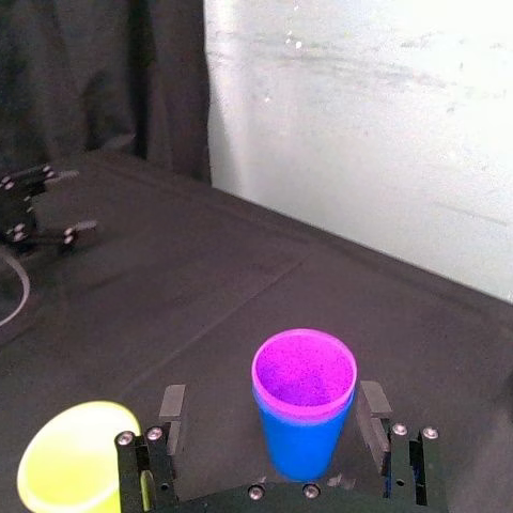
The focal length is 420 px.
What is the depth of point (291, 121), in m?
0.879
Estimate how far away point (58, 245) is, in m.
0.392
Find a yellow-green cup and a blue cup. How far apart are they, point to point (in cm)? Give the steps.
Yellow-green cup: pixel (76, 468), depth ~ 25.0 cm
Blue cup: pixel (300, 442), depth ~ 25.6 cm
Gap in the image plane ~ 13.5 cm
Depth gap = 25.6 - 25.0 = 0.6 cm
Straight-line distance = sqrt(gap in the image plane**2 + depth gap**2) = sqrt(13.5**2 + 0.6**2) = 13.5 cm
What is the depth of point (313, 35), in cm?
75.9
